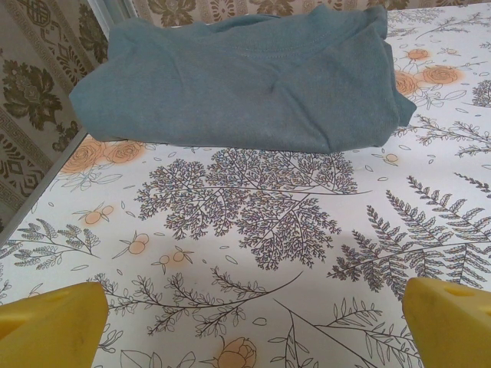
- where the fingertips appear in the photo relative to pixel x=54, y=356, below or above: above
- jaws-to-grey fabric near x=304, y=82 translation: right 38 mm, up 44 mm, forward 157 mm
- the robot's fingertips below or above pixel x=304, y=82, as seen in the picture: below
